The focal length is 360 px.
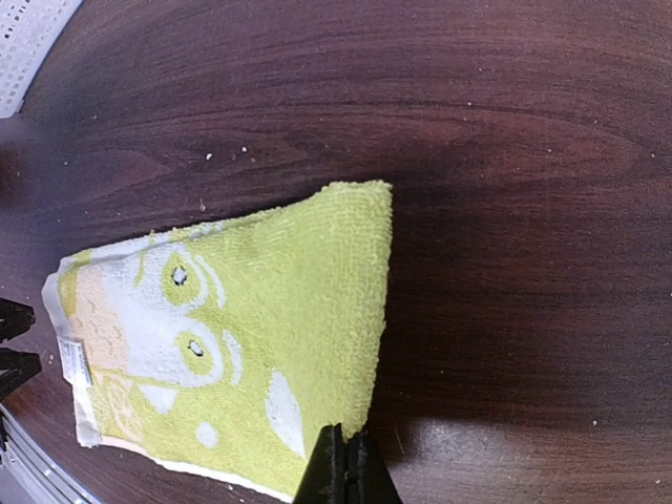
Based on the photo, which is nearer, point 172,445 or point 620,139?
point 620,139

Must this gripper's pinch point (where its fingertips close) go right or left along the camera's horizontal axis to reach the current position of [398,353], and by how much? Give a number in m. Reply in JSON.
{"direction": "right", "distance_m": 0.021}

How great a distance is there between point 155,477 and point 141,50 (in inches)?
11.31

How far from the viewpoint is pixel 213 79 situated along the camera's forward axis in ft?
0.55

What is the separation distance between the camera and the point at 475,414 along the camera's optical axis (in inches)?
4.84

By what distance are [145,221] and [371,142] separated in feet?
0.43

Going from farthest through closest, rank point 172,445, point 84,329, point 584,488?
point 84,329
point 172,445
point 584,488

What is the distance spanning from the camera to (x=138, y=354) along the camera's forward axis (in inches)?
6.39

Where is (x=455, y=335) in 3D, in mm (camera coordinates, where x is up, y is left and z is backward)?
(-32, -43, -127)

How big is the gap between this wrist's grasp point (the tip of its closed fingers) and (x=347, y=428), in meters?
0.009

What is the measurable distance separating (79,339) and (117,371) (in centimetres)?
4.2

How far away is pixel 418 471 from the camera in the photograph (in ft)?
0.42

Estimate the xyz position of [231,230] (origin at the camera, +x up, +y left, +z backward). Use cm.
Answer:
(0.8, 4.6, -14.5)

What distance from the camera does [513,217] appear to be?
0.397 feet

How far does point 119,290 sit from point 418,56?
0.18 m

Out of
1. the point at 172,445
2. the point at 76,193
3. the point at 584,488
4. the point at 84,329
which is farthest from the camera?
the point at 76,193

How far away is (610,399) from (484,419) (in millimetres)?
54

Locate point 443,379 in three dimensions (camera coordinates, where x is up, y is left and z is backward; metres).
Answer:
(-0.050, -0.040, -0.128)

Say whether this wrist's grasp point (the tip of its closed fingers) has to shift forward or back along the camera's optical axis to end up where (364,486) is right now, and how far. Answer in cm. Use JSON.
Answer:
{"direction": "back", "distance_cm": 3.0}

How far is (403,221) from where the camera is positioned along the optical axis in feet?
0.44

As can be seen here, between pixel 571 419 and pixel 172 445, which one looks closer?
pixel 571 419

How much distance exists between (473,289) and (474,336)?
0.02 meters

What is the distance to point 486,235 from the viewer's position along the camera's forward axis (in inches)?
4.89

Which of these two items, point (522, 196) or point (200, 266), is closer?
point (522, 196)

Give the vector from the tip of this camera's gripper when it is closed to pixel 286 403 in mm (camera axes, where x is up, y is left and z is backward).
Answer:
(-4, 23, -35)

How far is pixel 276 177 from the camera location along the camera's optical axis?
152mm

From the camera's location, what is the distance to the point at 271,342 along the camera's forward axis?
0.13 meters
